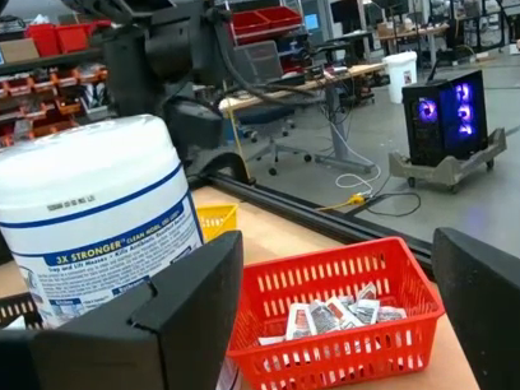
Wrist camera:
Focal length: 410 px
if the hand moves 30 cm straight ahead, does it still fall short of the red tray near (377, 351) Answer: No.
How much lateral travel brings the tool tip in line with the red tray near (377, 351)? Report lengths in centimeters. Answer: I'd say 4.6 cm right.
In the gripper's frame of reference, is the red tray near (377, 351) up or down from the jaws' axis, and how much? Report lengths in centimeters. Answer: Move 15.6 cm down.
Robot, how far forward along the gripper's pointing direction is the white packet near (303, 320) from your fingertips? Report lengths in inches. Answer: 6.9 in in the pointing direction.
